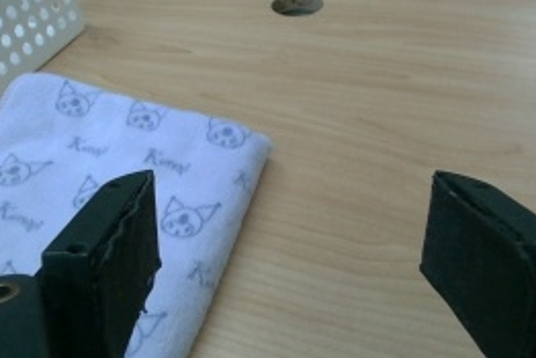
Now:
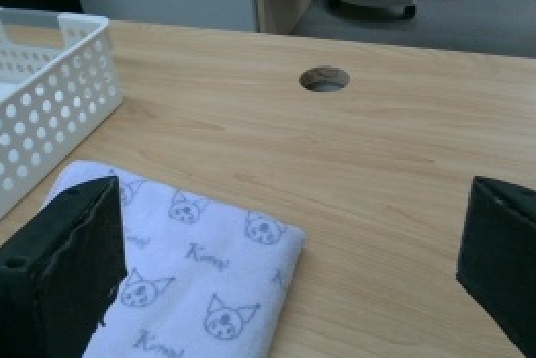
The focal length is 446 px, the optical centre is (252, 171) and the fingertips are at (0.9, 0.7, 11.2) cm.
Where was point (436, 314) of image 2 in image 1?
[407, 216]
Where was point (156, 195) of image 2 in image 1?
[114, 105]
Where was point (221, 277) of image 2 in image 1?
[181, 180]
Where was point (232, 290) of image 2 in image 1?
[192, 192]
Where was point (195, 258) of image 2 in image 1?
[154, 163]
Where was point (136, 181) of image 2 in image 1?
[92, 92]
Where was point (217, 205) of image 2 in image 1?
[178, 112]
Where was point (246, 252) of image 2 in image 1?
[208, 155]
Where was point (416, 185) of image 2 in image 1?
[389, 99]
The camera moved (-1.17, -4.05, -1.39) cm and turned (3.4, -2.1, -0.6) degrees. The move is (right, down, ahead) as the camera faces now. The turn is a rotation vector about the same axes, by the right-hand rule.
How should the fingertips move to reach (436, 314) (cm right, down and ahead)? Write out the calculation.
Same point in image 1: (407, 216)
Lens distortion: small
With the camera's turn undone = (407, 216) rotated by (-3.4, 2.1, 0.6) degrees = (426, 245)
Parallax in y = 245 − 314 = -69 px
Pixels from centre = 245 − 171 = 74 px
Depth = (focal length × move down − pixels from centre × move ahead) / parallax = (446 × (-4.05) − 74 × (-1.39)) / (-69) = (-1806.3 − (-102.86)) / (-69) = -1703.44 / (-69) = 24.7 cm
Right of the camera = (x − centre x) × depth / focal length = (436 − 252) × 24.7 / 446 = 10.2 cm
Down from the camera = (y − centre y) × depth / focal length = (314 − 171) × 24.7 / 446 = 7.9 cm
Offset = (right, down, depth) − fingertips = (10.2, 7.9, 24.7) − (0.9, 0.7, 11.2) = (9.3, 7.2, 13.5) cm
Would closing now pinch that exact spot? no
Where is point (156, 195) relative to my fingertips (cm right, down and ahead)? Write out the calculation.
Same point in image 1: (114, 105)
Lens distortion: small
With the camera's turn undone = (114, 105) rotated by (-3.4, 2.1, 0.6) degrees = (133, 131)
Parallax in y = 131 − 195 = -64 px
Pixels from centre = 131 − 171 = -40 px
Depth = (focal length × move down − pixels from centre × move ahead) / parallax = (446 × (-4.05) − (-40) × (-1.39)) / (-64) = (-1806.3 − 55.6) / (-64) = -1861.9 / (-64) = 29.1 cm
Right of the camera = (x − centre x) × depth / focal length = (156 − 252) × 29.1 / 446 = -6.3 cm
Down from the camera = (y − centre y) × depth / focal length = (195 − 171) × 29.1 / 446 = 1.6 cm
Offset = (right, down, depth) − fingertips = (-6.3, 1.6, 29.1) − (0.9, 0.7, 11.2) = (-7.2, 0.9, 17.9) cm
Would closing now pinch that exact spot? no
